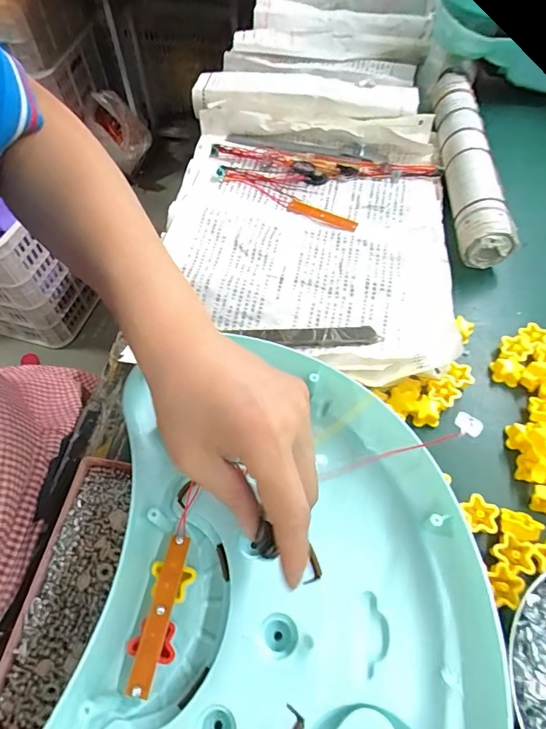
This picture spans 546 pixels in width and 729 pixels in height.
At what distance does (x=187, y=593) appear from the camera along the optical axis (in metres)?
0.25

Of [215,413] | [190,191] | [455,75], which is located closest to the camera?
[215,413]

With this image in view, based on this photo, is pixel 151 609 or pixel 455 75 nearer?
pixel 151 609

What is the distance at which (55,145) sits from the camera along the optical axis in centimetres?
26.6

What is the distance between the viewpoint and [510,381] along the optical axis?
0.36 m

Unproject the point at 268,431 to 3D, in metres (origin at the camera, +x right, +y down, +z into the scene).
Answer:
(-0.002, 0.029, 0.183)

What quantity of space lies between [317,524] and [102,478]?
16.5cm

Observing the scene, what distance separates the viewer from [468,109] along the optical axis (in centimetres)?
50.9

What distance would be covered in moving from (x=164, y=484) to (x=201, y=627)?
0.09m

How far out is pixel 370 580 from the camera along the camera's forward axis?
0.805 ft

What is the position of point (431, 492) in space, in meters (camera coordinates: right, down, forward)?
(0.094, 0.076, 0.250)

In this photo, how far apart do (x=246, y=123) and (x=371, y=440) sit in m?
0.46

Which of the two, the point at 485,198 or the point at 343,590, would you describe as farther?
the point at 485,198

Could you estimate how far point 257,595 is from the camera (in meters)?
0.24

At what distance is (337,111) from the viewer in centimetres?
53.1

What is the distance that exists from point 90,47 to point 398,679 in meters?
1.90

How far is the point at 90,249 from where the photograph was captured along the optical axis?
0.810 ft

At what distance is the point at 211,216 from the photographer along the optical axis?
437 millimetres

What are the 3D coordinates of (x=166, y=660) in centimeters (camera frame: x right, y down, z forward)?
(-5.9, 16.3, 23.2)

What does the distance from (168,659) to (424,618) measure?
14.3 centimetres

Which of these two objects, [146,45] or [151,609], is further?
[146,45]

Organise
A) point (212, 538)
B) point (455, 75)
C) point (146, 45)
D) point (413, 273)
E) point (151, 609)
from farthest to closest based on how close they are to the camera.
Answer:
point (146, 45) → point (455, 75) → point (413, 273) → point (212, 538) → point (151, 609)

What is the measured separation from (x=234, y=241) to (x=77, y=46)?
1.59 metres
